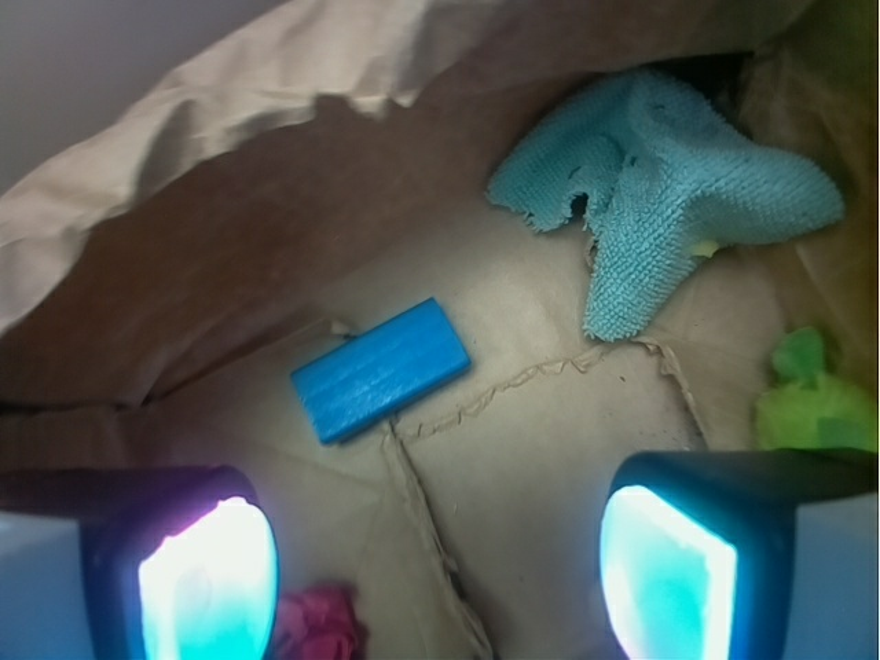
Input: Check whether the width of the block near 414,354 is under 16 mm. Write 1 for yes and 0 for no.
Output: 0
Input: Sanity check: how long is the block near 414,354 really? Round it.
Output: 6 cm.
